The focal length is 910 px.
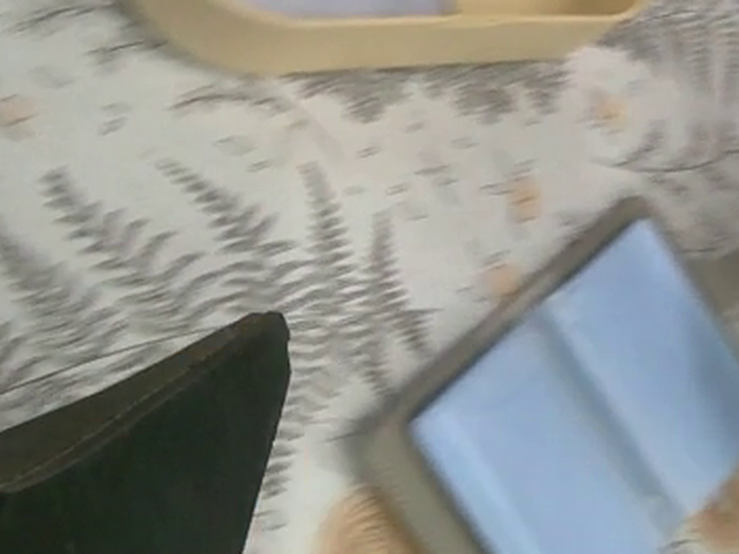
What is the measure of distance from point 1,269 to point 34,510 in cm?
17.3

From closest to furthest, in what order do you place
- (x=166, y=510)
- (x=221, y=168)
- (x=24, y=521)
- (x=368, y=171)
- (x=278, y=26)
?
(x=24, y=521) < (x=166, y=510) < (x=278, y=26) < (x=221, y=168) < (x=368, y=171)

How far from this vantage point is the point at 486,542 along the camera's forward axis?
26.9cm

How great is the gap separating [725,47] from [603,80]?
0.275ft

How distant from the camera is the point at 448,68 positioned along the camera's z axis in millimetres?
322

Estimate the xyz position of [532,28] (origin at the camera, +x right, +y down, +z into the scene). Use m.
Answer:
(0.055, -0.084, 0.297)

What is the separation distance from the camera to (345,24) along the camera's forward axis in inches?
10.00

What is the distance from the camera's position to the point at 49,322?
250mm

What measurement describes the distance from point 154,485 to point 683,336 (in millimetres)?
255

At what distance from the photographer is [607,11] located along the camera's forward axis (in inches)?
12.73

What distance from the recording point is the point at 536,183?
0.326 m

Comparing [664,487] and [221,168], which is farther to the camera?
[664,487]

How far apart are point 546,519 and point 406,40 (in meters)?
0.153

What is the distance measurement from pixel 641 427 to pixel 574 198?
8.8 centimetres

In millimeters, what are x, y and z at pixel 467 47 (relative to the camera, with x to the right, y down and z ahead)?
(33, -77, 297)

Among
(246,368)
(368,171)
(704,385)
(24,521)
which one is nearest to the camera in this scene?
(24,521)

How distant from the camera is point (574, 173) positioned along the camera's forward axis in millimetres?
336

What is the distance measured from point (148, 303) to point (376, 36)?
9.8 cm

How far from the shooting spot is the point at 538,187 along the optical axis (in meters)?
0.327

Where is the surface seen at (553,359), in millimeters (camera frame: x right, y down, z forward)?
(60, 27, 292)

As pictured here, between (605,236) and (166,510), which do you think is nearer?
(166,510)

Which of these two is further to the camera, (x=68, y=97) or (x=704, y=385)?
(x=704, y=385)

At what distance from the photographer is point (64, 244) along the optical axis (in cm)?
25.6
